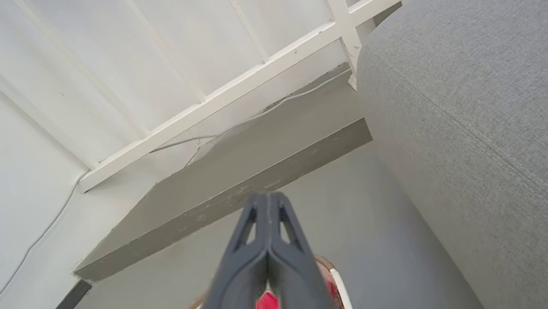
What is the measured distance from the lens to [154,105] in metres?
1.078

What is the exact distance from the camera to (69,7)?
0.882m

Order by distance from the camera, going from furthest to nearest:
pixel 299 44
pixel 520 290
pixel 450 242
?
pixel 299 44 > pixel 450 242 > pixel 520 290

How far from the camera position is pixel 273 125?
977mm

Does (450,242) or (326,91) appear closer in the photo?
(450,242)

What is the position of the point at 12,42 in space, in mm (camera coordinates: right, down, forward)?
(-674, -292, 807)

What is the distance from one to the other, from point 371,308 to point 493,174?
352 mm

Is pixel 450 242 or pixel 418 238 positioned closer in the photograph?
pixel 450 242

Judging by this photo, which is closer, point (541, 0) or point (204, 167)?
point (541, 0)

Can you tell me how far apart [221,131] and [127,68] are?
355mm

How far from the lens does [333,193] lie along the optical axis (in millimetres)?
744

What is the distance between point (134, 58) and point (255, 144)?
0.464 metres

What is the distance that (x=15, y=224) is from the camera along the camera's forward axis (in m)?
0.824

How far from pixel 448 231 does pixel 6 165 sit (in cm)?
100.0

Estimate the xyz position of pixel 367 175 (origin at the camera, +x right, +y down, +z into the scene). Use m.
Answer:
(0.206, 0.047, 0.734)

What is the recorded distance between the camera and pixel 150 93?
1054mm

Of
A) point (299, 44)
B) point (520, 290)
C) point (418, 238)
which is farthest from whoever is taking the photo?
point (299, 44)

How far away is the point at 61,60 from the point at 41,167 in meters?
0.304

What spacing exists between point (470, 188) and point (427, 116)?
8.9 centimetres

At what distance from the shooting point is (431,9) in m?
0.413

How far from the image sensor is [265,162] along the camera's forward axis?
0.857 meters

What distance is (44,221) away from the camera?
87.3 centimetres

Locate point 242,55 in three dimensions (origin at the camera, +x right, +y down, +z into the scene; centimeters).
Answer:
(-9.7, -30.2, 102.1)
